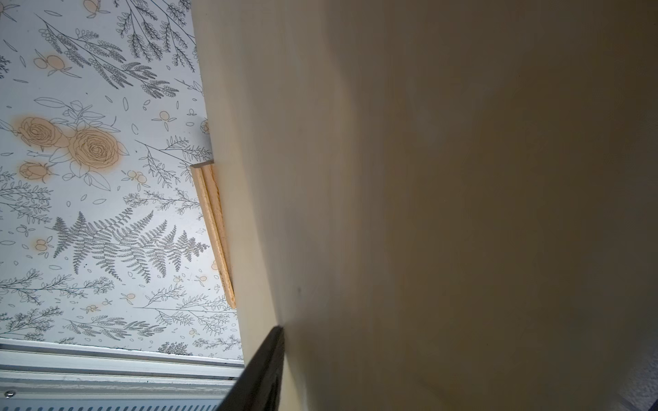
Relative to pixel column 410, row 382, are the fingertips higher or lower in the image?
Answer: The fingertips are higher in the image.
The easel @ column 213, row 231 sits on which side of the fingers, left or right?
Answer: Easy: left.
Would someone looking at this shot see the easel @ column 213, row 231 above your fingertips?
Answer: Yes.
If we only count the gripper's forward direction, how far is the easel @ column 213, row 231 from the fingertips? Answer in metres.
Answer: 0.17 m forward.
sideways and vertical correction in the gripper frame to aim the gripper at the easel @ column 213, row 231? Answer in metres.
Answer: Move 0.14 m left and 0.06 m down.
